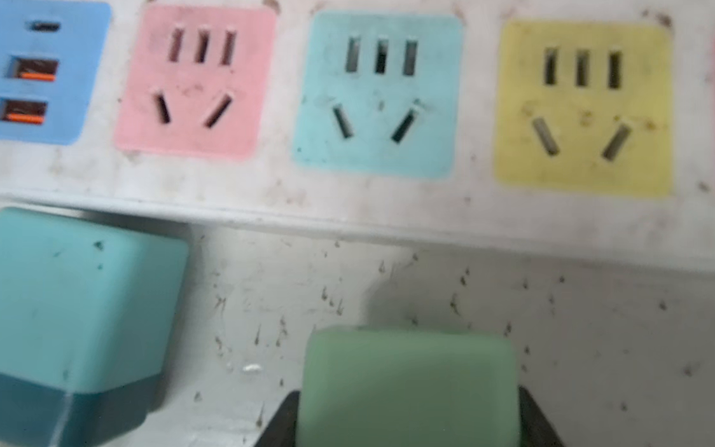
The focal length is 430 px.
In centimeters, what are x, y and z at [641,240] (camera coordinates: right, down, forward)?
(5.3, 0.3, 7.6)

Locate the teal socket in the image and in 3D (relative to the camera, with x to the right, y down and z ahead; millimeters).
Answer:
(378,93), at (5, -26, 88)

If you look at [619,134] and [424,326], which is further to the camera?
[424,326]

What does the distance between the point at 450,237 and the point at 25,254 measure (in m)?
0.096

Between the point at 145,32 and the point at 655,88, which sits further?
the point at 145,32

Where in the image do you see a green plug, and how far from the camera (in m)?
[407,443], 0.078 m

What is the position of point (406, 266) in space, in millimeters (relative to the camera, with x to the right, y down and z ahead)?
(14, 10, 115)

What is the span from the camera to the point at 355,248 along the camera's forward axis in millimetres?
118

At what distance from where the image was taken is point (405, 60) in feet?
0.292

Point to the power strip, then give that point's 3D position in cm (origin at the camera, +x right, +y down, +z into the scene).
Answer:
(458, 220), at (2.0, -0.1, 8.3)

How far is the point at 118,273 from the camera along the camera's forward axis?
0.344 ft

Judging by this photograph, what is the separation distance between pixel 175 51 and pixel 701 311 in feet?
0.453

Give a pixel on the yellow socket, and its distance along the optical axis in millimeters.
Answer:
(585, 109), 79 millimeters

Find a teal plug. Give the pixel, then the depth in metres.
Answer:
(63, 313), 0.104 metres

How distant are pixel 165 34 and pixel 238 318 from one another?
0.070m

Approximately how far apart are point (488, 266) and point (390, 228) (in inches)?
1.46

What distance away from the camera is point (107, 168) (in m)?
0.101

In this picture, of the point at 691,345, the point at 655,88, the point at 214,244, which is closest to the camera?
the point at 655,88

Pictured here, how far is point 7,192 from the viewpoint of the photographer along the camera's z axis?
107 millimetres

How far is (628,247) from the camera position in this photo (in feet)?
0.249

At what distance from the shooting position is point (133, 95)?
10.1cm

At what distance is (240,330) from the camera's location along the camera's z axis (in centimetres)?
12.3
